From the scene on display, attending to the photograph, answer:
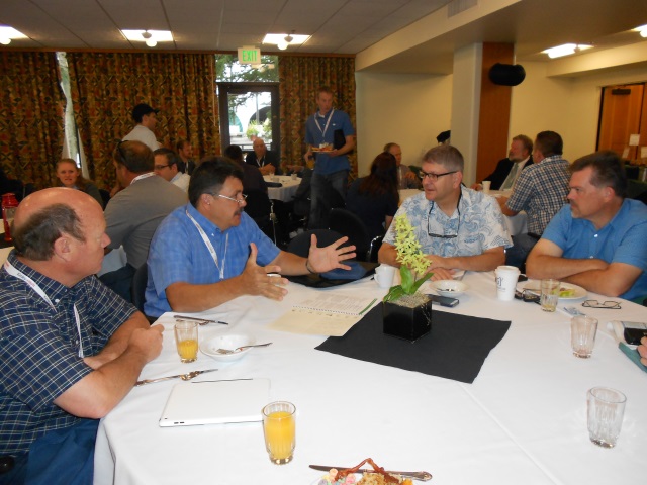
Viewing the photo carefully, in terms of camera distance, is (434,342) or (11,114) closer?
(434,342)

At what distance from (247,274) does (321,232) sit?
3.16 ft

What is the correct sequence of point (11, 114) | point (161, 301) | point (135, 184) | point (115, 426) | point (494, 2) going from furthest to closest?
1. point (11, 114)
2. point (494, 2)
3. point (135, 184)
4. point (161, 301)
5. point (115, 426)

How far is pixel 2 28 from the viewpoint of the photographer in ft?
21.1

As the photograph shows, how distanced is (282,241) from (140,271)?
439cm

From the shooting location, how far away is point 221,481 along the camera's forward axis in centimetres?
93

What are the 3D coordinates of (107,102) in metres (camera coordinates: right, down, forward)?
(-3.82, -2.48, 8.34)

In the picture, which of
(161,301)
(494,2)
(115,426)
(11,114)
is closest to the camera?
(115,426)

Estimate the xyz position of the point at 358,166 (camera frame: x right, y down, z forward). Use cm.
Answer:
(71, -156, 965)

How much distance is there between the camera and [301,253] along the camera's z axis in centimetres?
262

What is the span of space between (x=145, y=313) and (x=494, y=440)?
1617mm

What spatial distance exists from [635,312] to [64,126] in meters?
9.10

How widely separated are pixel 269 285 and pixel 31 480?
2.93 ft

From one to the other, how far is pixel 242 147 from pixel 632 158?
801cm

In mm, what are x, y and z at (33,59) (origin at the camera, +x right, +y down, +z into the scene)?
(-4888, -3097, 7953)

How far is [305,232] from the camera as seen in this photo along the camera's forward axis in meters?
2.69

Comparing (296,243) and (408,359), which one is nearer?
(408,359)

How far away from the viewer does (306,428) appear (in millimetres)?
1084

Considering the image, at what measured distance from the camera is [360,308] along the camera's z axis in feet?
5.92

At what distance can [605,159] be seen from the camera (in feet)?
7.63

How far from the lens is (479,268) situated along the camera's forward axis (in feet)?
7.53

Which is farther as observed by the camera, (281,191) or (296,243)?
(281,191)

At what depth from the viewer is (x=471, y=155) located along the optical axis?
676cm
